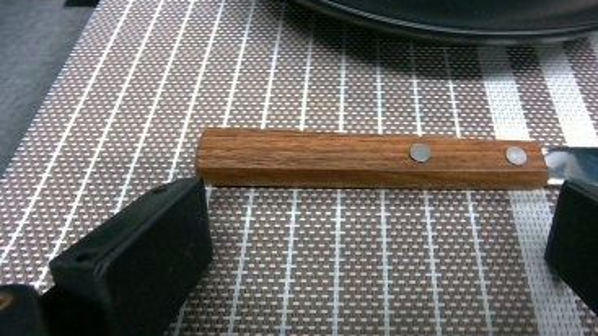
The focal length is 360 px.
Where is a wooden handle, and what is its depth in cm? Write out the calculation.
Pixel: (370, 159)
Edge pixels: (196, 156), (544, 162)
Span in the image = √((544 - 196)² + (162 - 156)²) = 348 px
Actual span ≈ 9.7 cm
Depth = focal length × actual span / span in the image = 360 × 9.7 / 348 = 10.0 cm
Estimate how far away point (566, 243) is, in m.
0.080
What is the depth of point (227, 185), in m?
0.103
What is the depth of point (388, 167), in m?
0.097
